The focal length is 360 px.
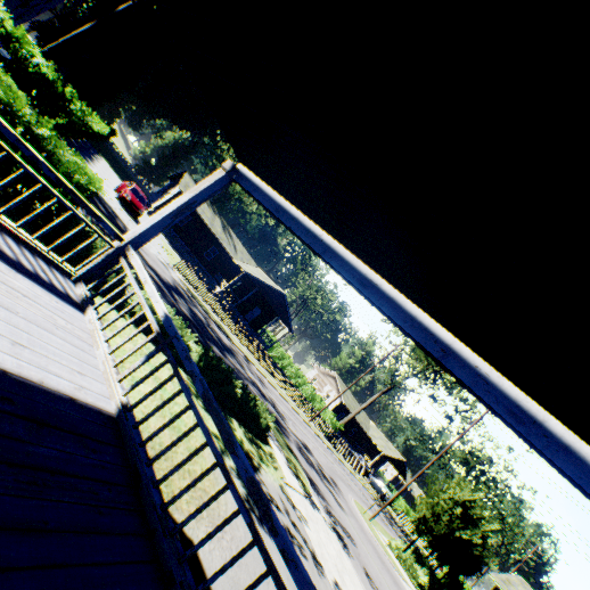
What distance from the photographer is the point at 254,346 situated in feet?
107

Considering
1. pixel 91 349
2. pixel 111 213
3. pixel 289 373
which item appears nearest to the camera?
pixel 91 349

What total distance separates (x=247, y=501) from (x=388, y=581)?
12419 mm

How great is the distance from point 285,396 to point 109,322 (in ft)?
93.5

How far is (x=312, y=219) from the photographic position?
521 cm

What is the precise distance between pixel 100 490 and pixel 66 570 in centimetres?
85

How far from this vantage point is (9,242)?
5.32m

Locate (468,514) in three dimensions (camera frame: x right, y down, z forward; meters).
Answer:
(11.70, 14.69, 23.53)

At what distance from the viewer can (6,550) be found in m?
2.32

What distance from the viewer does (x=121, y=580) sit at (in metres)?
2.87

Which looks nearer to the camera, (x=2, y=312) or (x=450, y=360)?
(x=450, y=360)

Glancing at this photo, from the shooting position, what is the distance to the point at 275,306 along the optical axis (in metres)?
44.4

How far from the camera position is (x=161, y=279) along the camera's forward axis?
19774 mm

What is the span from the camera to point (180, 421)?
8693 millimetres

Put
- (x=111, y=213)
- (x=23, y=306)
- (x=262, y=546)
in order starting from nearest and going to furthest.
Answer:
(x=262, y=546) < (x=23, y=306) < (x=111, y=213)

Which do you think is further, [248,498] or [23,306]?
[248,498]

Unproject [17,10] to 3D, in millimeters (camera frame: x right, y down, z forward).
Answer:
(-27179, -28033, 38185)

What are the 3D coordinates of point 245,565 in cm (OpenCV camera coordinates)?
(-88, 492, 663)

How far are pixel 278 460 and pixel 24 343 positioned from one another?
1168 centimetres

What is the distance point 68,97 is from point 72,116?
4.28 feet

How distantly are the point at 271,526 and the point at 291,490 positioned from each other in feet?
35.2

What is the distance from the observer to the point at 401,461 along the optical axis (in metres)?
60.8

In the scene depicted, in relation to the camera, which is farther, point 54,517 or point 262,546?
point 262,546
